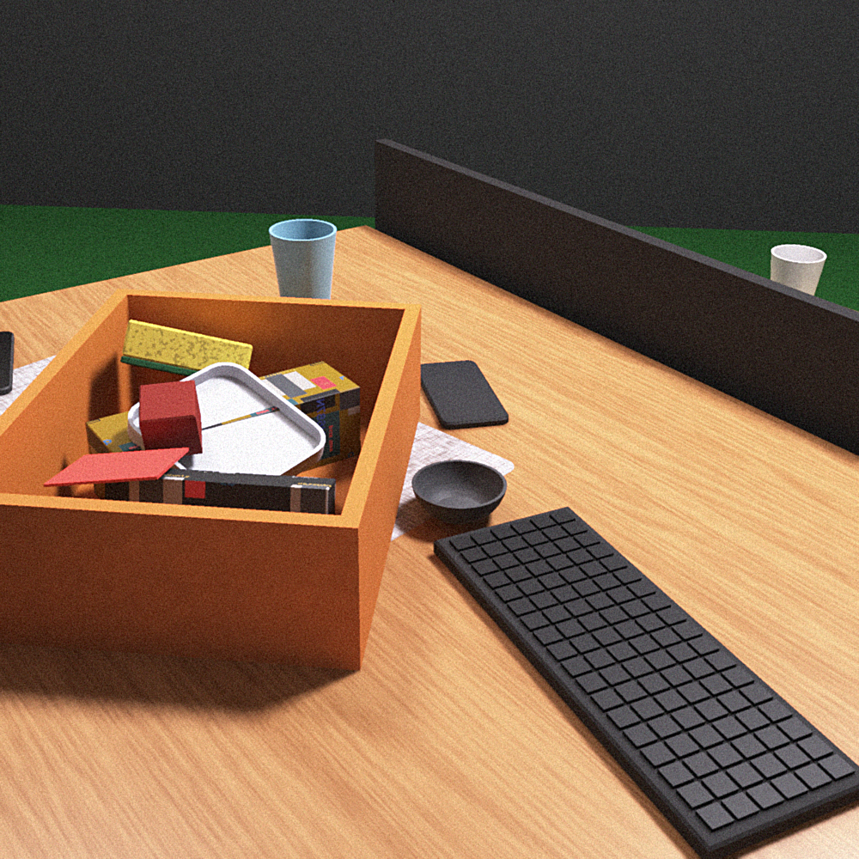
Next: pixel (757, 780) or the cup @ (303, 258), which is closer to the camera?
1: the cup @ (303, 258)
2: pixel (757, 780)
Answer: 2
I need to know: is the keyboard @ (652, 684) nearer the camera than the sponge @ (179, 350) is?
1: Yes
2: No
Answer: 1
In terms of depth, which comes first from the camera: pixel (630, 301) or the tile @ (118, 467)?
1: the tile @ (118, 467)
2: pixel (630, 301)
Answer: 1
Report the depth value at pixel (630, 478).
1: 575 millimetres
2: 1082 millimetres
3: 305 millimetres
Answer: 2
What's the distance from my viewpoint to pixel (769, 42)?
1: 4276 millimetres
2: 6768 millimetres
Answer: 1
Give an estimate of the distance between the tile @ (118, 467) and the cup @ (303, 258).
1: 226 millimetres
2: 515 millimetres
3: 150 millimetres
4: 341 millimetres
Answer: 2
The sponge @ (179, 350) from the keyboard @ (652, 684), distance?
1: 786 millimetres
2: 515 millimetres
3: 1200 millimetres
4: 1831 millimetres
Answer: 2
